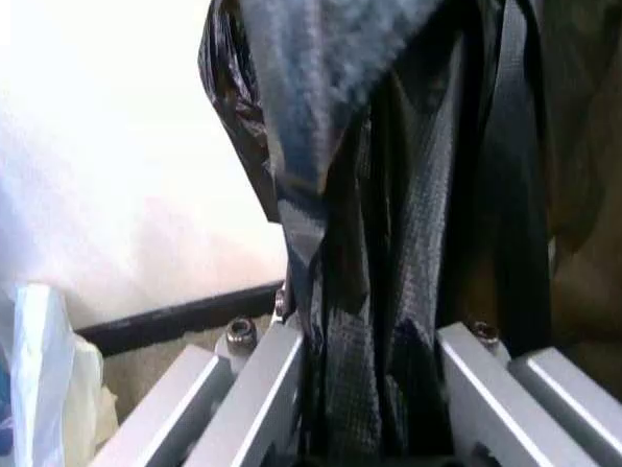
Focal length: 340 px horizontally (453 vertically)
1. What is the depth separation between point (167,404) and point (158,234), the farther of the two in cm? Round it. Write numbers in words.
Thirty-seven centimetres
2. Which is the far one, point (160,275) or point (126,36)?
Point (160,275)
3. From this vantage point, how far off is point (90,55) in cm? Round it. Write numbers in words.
Thirty-two centimetres
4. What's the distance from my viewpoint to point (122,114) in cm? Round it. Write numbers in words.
Thirty-five centimetres
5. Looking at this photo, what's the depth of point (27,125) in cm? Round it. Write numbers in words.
Thirty-four centimetres
